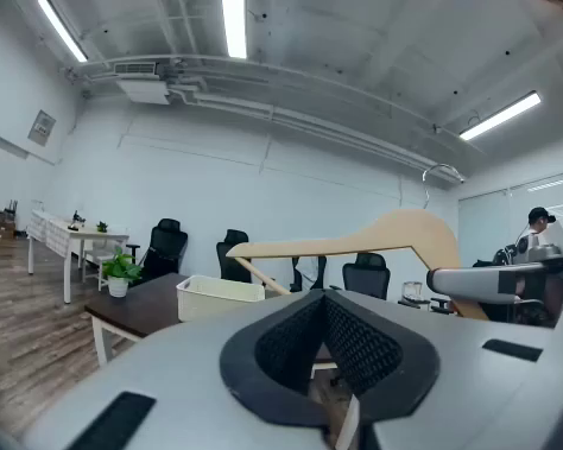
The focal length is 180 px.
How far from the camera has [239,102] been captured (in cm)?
213.8

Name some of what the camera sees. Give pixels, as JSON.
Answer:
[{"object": "wooden hanger", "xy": [380, 239]}, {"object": "container", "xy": [219, 296]}]

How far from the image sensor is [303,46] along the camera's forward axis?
6.241 ft

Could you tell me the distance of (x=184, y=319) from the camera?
0.711m

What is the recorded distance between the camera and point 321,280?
8.042 feet

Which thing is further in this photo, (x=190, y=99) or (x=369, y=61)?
(x=190, y=99)

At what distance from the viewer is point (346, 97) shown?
2.186 metres

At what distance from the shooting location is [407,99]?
7.086ft

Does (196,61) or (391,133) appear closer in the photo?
(196,61)

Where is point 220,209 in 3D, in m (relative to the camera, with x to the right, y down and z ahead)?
(-0.901, -0.214, 2.649)

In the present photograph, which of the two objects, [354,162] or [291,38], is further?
[354,162]

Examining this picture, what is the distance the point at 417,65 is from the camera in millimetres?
1523

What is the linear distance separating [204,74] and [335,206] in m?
2.897

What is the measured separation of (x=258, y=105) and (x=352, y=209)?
2.099m

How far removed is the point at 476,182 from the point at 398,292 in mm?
2600

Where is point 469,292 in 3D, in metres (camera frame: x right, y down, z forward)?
(0.155, 0.066, 0.100)

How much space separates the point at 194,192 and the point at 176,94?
1.705 meters

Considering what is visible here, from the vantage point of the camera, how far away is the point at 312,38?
172.9cm
